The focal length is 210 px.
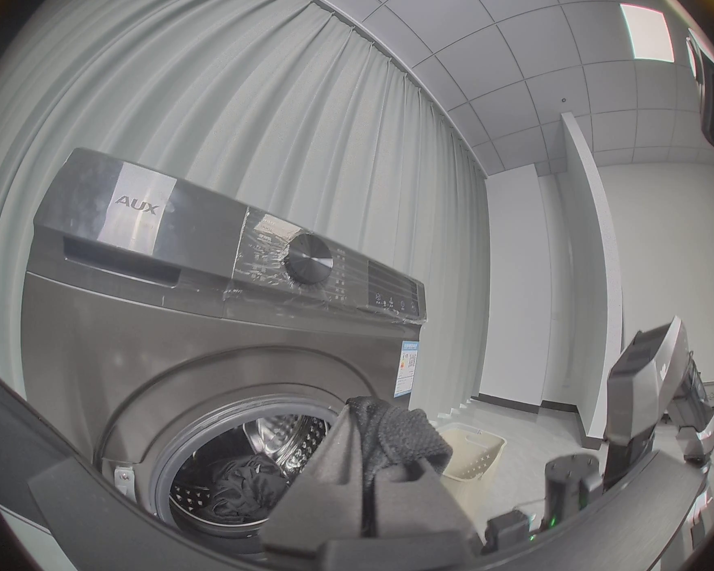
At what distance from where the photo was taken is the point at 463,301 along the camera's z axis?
169.7 centimetres

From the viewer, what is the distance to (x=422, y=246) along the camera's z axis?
1315 mm

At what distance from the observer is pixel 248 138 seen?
2.192 feet

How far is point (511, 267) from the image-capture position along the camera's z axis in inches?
81.09

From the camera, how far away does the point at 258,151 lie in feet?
2.384

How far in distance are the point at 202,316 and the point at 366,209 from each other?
0.970m

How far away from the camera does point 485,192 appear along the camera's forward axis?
2.425 metres

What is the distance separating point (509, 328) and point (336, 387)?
7.838 feet

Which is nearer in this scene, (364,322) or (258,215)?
(258,215)

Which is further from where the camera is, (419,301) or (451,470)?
(451,470)

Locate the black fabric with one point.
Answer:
[395, 435]

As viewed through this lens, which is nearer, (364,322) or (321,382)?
(321,382)

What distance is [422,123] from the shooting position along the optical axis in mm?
1492

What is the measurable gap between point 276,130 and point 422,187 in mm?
1021

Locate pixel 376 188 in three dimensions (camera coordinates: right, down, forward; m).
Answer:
(0.104, -0.527, 1.084)

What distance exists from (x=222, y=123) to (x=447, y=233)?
1.562 meters

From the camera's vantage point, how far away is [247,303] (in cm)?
20.3

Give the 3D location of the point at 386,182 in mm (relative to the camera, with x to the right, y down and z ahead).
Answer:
(169, -594, 1140)
